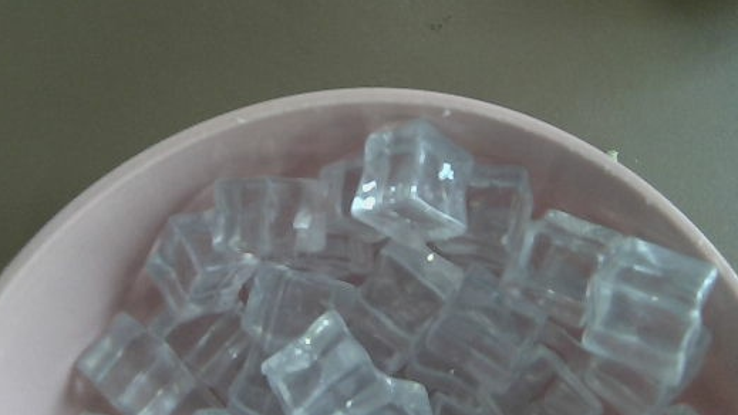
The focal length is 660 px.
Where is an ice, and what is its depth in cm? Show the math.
Position in the image: (415, 176)
Opposite edges: (362, 173), (465, 185)
Apparent size = √((465 - 362)² + (185 - 173)²) = 104 px
Real size ≈ 2.6 cm
Depth = focal length × real size / apparent size = 660 × 2.6 / 104 = 16.5 cm
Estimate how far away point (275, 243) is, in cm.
17.9
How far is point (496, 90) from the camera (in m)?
0.26
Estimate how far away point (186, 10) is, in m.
0.26
